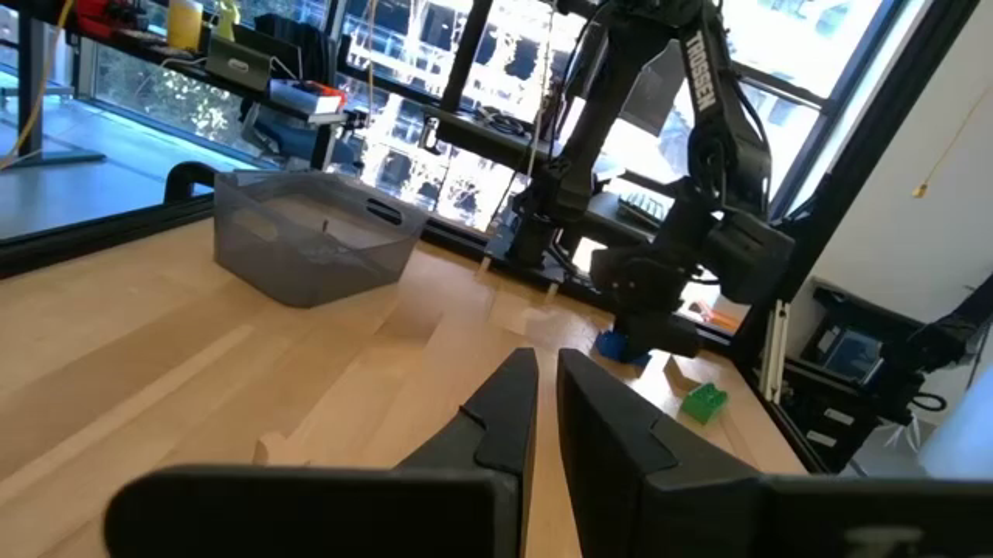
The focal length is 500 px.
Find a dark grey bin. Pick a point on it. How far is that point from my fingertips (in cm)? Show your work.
Where the fingertips would meet: pixel (548, 371), depth: about 11.0 cm
Dark grey bin: pixel (315, 234), depth: about 45.7 cm
Ahead = object depth - fingertip depth = 45.7 - 11.0 = 34.7 cm
Right of the fingertips: about -17.9 cm
Down from the fingertips: about -6.4 cm
Distance = sqrt(ahead^2 + right^2 + down^2) = sqrt(34.7^2 + (-17.9)^2 + (-6.4)^2) = 39.6 cm
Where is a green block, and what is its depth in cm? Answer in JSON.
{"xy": [705, 402], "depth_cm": 58.5}
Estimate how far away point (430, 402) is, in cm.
42.0
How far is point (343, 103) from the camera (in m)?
2.316
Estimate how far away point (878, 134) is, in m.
0.670
